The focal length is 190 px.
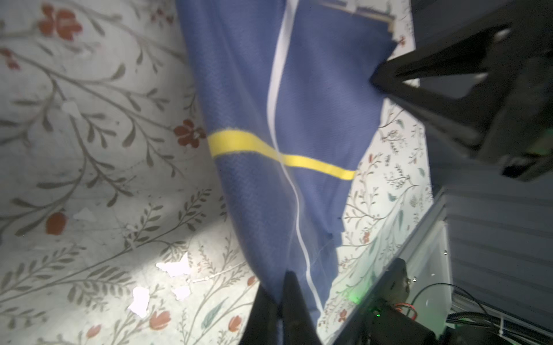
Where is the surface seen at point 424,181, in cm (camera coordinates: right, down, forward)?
(26.1, 1.6, 33.8)

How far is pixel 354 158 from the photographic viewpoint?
0.16 metres

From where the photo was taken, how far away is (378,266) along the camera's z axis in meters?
0.27

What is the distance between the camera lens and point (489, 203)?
35.0 centimetres

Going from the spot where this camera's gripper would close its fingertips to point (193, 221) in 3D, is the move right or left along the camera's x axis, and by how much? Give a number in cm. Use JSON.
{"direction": "left", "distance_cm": 5.6}

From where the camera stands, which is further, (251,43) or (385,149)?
(385,149)

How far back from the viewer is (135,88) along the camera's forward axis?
0.11 meters

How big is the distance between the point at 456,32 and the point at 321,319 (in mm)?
247

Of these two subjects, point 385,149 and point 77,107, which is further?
point 385,149

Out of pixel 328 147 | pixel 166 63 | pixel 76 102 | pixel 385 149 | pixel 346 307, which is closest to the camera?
pixel 76 102

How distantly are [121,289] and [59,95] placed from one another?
0.335ft

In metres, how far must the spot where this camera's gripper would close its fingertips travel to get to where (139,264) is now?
0.09

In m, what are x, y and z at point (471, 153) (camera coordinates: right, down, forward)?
(0.121, -0.010, 0.119)

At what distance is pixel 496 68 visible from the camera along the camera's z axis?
8.6cm

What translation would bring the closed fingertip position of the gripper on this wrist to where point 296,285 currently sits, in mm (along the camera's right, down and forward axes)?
(9, -6, -14)

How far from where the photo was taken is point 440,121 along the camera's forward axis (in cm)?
11.6

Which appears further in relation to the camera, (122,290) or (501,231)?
(501,231)

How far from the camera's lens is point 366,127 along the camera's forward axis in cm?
14.1

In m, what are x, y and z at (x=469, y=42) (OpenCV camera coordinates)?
(0.100, -0.063, 0.099)

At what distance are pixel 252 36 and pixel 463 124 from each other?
12.7cm

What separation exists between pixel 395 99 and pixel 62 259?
0.22m

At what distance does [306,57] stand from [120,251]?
0.16 metres

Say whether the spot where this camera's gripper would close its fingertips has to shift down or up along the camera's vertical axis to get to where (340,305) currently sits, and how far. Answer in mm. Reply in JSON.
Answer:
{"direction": "down", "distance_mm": 96}

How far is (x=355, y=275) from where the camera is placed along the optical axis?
239mm

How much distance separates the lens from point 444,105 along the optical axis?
0.364ft

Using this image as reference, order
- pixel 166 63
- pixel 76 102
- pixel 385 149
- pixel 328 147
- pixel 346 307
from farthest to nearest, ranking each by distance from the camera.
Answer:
pixel 385 149 → pixel 346 307 → pixel 328 147 → pixel 166 63 → pixel 76 102

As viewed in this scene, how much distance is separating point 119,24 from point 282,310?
156mm
